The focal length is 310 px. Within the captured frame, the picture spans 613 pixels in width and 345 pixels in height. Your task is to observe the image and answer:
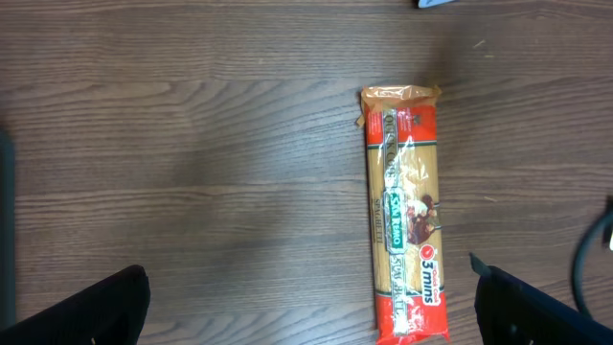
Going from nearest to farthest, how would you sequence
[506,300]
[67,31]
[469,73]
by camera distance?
[506,300], [67,31], [469,73]

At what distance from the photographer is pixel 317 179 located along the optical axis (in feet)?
1.28

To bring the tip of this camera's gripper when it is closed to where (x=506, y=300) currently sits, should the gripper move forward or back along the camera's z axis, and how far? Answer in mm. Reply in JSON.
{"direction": "back", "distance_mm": 20}

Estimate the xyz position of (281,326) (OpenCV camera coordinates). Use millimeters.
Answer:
(-34, 192, 389)

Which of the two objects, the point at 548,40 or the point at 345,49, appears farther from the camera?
the point at 548,40

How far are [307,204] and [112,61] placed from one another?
283 millimetres

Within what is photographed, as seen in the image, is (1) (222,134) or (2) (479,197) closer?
(1) (222,134)

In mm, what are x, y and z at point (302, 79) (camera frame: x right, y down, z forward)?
(-8, -116, 383)

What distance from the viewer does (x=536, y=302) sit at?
0.228ft

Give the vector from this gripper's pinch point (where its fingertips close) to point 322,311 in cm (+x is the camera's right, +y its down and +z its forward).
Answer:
(1.9, 14.2, 30.0)

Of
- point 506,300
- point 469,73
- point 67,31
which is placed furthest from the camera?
point 469,73

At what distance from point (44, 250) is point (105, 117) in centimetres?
16.9

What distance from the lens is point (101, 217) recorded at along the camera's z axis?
361mm

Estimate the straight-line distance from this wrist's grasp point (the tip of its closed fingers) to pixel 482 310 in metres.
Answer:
0.05

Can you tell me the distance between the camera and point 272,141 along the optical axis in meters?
0.38

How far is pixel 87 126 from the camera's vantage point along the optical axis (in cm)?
35.6

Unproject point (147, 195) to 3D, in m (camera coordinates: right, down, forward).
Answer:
(-0.191, 0.025, 0.366)

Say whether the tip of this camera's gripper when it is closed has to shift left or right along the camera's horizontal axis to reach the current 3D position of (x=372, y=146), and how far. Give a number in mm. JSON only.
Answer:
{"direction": "right", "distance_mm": 78}

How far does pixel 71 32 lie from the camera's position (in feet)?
1.15

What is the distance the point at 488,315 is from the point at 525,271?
44.0cm

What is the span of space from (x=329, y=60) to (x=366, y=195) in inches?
6.86

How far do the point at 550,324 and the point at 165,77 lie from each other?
1.308 feet

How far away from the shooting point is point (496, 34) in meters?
0.41

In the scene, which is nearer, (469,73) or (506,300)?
(506,300)

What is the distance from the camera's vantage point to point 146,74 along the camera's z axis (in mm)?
361

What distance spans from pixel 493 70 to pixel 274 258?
1.244ft

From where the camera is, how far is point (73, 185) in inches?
14.02
